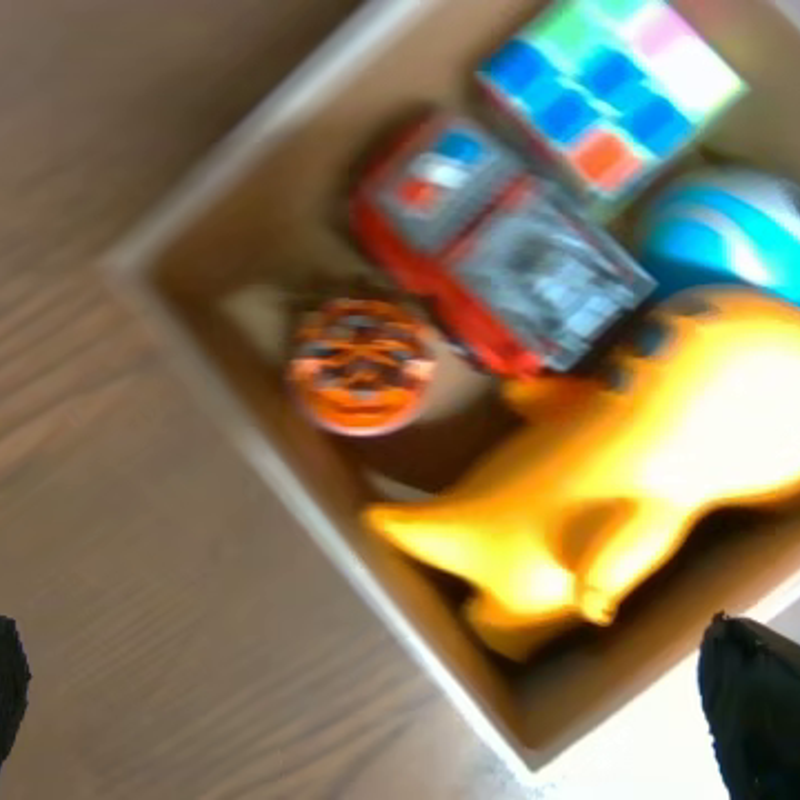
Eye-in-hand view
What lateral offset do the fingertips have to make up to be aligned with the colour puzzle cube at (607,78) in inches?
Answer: 3.2in right
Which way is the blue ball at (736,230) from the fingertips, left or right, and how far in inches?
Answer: 4.7in right
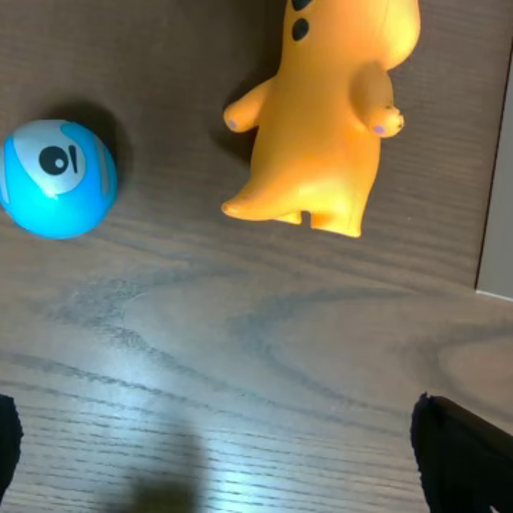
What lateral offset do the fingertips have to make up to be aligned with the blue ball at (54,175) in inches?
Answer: 2.7in left
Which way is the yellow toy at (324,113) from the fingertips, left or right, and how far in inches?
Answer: 2.0in right
